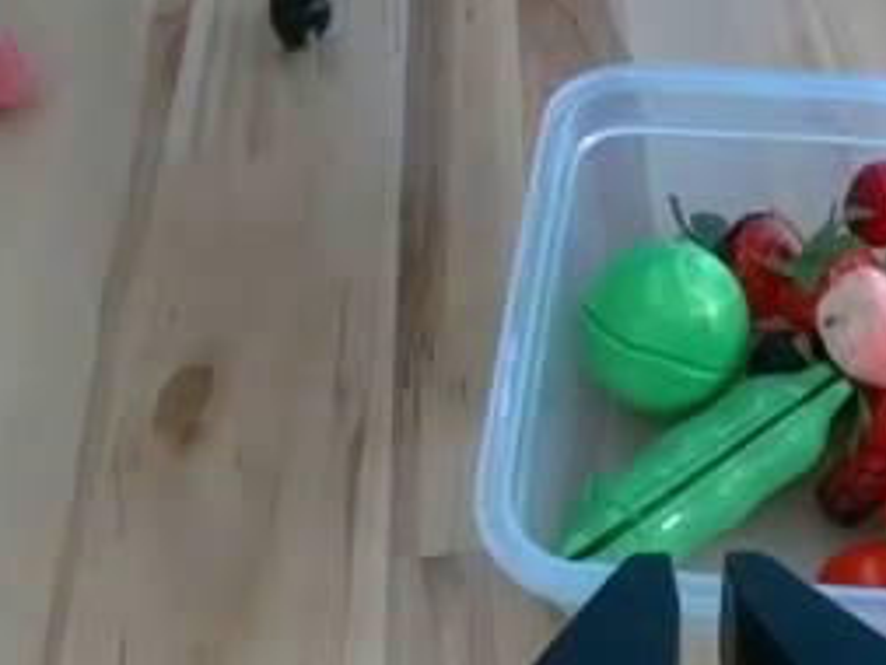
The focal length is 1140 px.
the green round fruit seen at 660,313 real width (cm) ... 5.3
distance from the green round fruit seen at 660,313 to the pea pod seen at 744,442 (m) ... 0.051
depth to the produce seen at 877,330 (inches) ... 13.1
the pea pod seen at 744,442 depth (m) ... 0.341
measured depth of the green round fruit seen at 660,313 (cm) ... 36.0
